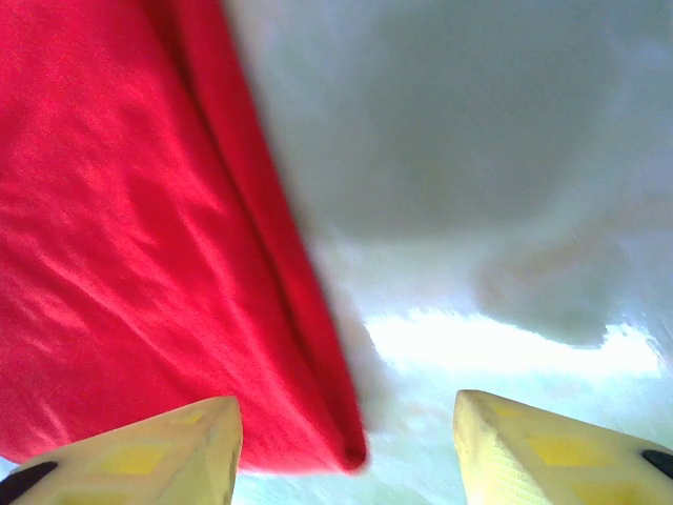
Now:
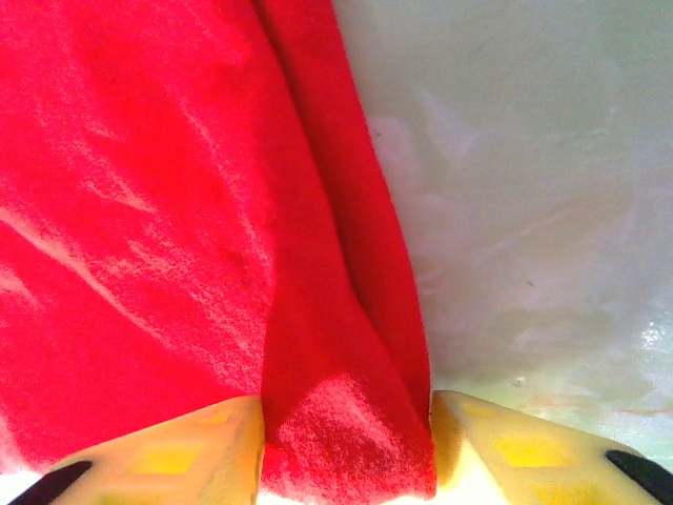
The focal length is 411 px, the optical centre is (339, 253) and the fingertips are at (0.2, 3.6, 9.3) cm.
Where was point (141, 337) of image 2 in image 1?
[164, 364]
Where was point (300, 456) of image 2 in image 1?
[272, 446]
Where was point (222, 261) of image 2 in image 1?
[215, 318]
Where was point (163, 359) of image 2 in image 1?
[179, 380]
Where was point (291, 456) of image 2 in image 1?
[267, 446]
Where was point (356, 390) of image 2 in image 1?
[292, 400]
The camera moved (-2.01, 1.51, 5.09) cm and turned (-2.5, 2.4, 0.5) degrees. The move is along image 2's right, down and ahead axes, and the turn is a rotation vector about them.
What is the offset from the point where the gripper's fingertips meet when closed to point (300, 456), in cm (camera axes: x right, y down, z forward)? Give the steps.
Same point in image 1: (272, 446)
Lens distortion: small
With the camera's turn undone = (272, 446) rotated by (2.5, -2.4, -0.5) degrees = (257, 427)
Shift in x = 257 - 300 = -43 px
Pixels from centre = 257 - 339 = -82 px
Depth = (focal length · move right - pixels from centre · move ahead) / shift = (411 · (-2.01) - (-82) · 5.09) / (-43) = (-826.11 - (-417.38)) / (-43) = -408.73 / (-43) = 9.5 cm
Right of the camera = (x - centre x) · depth / focal length = (300 - 339) · 9.5 / 411 = -0.9 cm
Down from the camera = (y - centre y) · depth / focal length = (456 - 253) · 9.5 / 411 = 4.7 cm
Offset = (right, down, depth) - fingertips = (-0.9, 4.7, 9.5) - (0.2, 3.6, 9.3) = (-1.1, 1.1, 0.2) cm
Between the fingers? maybe
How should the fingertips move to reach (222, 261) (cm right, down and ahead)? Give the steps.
Same point in image 1: (215, 318)
Lens distortion: small
With the camera's turn undone = (215, 318) rotated by (2.5, -2.4, -0.5) degrees = (197, 302)
Shift in y = 302 - 261 = 41 px
Pixels from centre = 302 - 253 = 49 px
Depth = (focal length · move down - pixels from centre · move ahead) / shift = (411 · 1.51 - 49 · 5.09) / 41 = (620.61 - 249.41) / 41 = 371.2 / 41 = 9.1 cm
Right of the camera = (x - centre x) · depth / focal length = (222 - 339) · 9.1 / 411 = -2.6 cm
Down from the camera = (y - centre y) · depth / focal length = (261 - 253) · 9.1 / 411 = 0.2 cm
Offset = (right, down, depth) - fingertips = (-2.6, 0.2, 9.1) - (0.2, 3.6, 9.3) = (-2.8, -3.4, -0.2) cm
Between the fingers? no
